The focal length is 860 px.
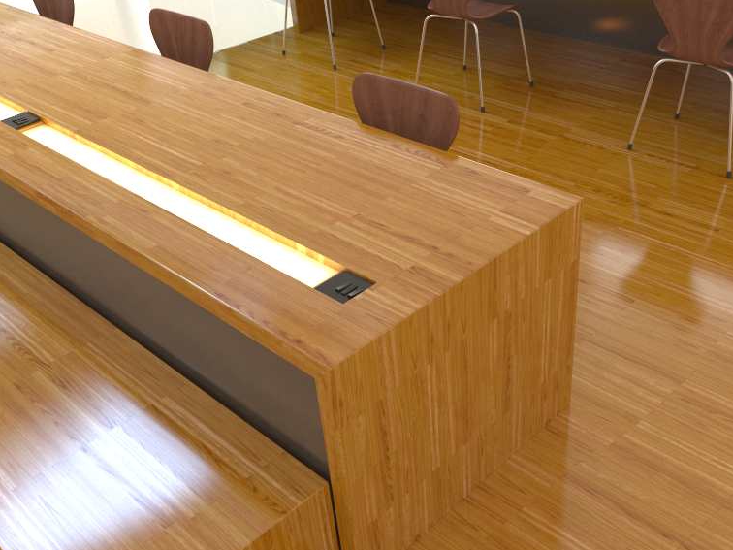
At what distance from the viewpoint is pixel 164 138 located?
92.8 inches

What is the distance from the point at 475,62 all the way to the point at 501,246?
281 cm

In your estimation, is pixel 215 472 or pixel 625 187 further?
pixel 625 187

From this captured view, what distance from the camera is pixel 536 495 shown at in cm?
197

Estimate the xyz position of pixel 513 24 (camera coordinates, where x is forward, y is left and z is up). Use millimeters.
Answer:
(4766, -810, 1378)

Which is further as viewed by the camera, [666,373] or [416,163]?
[666,373]

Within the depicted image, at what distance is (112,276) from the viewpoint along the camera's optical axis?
207 cm

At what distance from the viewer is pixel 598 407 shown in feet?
7.21

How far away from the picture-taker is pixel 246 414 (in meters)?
1.85

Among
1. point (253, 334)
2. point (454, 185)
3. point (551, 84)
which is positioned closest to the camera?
point (253, 334)

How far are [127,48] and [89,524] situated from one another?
6.31 feet

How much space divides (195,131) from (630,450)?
1.41 meters

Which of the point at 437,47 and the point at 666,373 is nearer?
the point at 666,373

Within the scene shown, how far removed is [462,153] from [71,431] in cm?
210

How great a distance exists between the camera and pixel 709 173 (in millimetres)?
3187

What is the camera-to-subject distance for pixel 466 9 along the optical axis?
3691 millimetres

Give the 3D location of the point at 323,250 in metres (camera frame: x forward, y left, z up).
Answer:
(1.79, 0.09, 0.05)

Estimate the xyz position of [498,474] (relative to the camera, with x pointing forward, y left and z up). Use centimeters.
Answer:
(203, -31, -48)

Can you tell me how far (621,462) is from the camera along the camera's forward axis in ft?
6.68

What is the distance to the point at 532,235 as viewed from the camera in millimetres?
1790

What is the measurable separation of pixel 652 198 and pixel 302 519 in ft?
6.45

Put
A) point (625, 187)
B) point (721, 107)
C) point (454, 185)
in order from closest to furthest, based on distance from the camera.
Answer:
point (454, 185)
point (625, 187)
point (721, 107)

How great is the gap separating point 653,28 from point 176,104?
2.62m
